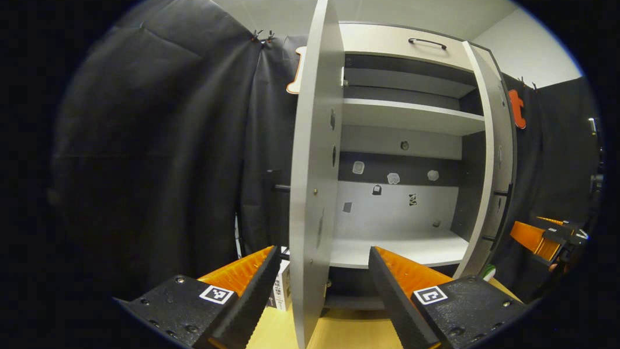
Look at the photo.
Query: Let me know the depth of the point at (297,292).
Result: 16 centimeters
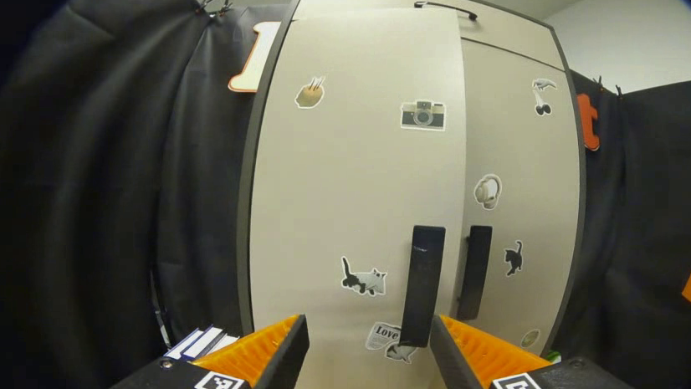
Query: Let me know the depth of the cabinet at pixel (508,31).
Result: 33 centimeters
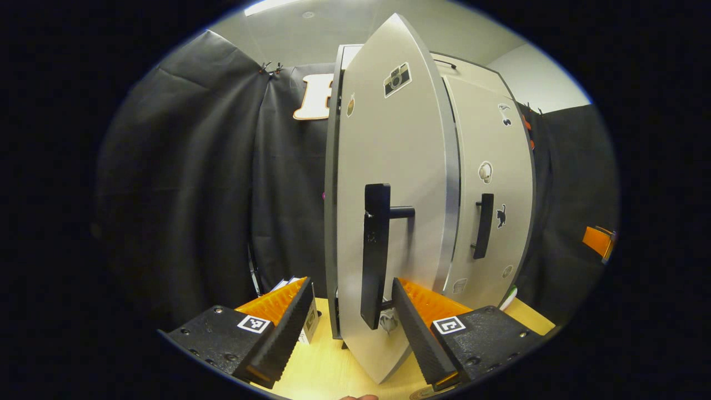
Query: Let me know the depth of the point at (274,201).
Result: 69 centimeters
